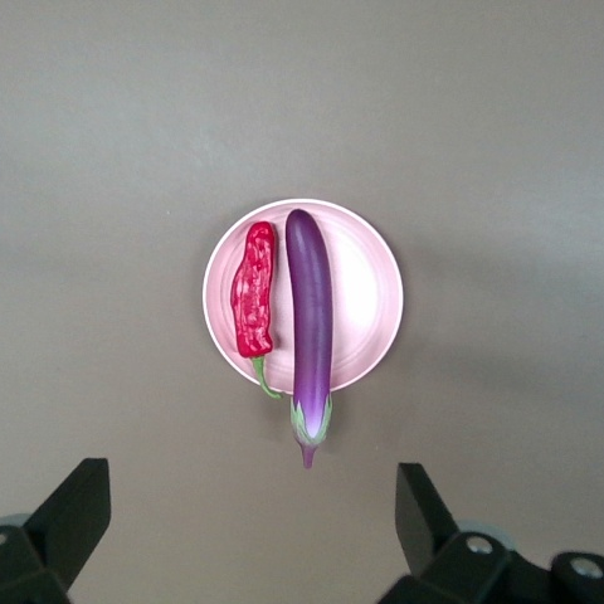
how should u move the fingers to reach the pink plate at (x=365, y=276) (side, height, depth)
right by 3.6 inches / up by 2.5 inches / forward by 13.2 inches
how should u move the fingers to reach the red chili pepper (side, height, depth)
left by 0.8 inches / up by 2.6 inches / forward by 12.4 inches
how should u move the fingers to reach the eggplant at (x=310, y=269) (side, height, depth)
right by 1.3 inches / up by 2.8 inches / forward by 11.5 inches
